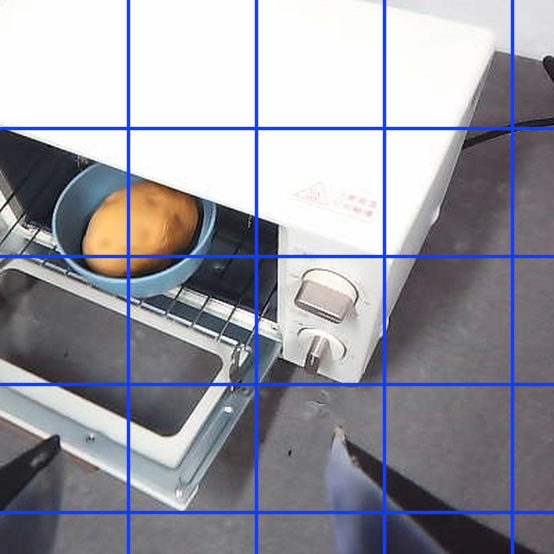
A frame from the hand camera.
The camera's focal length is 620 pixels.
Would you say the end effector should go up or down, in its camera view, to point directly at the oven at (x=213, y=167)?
Up

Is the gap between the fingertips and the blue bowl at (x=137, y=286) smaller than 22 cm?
No

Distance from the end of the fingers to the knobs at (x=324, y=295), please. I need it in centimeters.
27 cm

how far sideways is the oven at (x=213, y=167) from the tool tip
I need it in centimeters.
1 cm right

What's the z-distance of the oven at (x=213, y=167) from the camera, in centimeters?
38 cm

